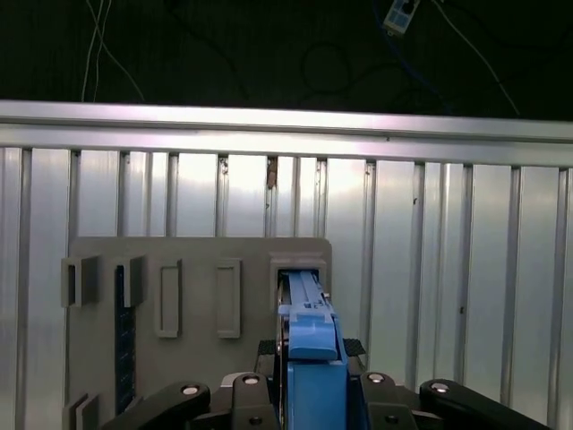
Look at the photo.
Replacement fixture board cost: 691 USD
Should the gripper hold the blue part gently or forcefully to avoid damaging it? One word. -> Gently
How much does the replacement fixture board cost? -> The replacement fixture board costs 691 USD.
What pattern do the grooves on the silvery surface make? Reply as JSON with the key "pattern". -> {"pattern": "parallel straight lines"}
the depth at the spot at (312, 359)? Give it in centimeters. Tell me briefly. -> That's 13.2 cm.
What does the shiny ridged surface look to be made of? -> It looks like metal, probably aluminium.
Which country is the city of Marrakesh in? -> Marrakesh is in Morocco.
